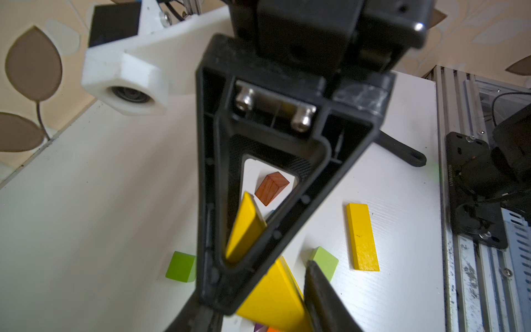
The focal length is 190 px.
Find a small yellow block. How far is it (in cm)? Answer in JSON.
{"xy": [362, 238], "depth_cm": 27.4}
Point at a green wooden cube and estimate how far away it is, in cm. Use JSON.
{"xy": [181, 269], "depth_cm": 24.1}
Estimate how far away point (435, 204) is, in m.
0.315
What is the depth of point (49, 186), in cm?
31.9
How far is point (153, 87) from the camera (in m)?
0.086
